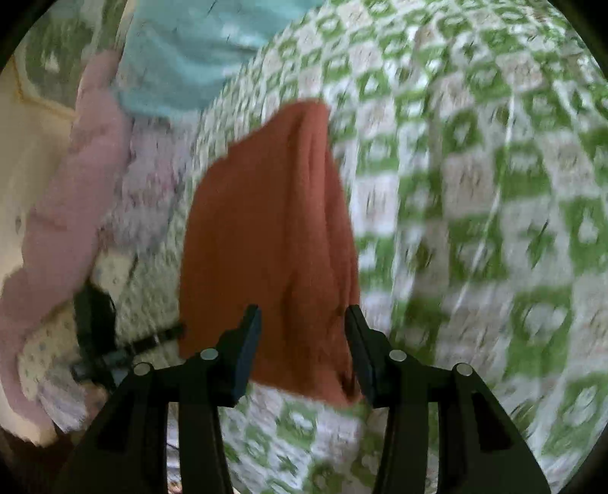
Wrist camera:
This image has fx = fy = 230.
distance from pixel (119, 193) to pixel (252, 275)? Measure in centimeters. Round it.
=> 62
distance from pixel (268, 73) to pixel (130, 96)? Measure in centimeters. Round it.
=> 47
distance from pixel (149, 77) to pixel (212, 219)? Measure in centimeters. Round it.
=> 49
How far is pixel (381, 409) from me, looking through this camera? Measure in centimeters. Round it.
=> 12
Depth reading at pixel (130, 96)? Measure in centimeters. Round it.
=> 42
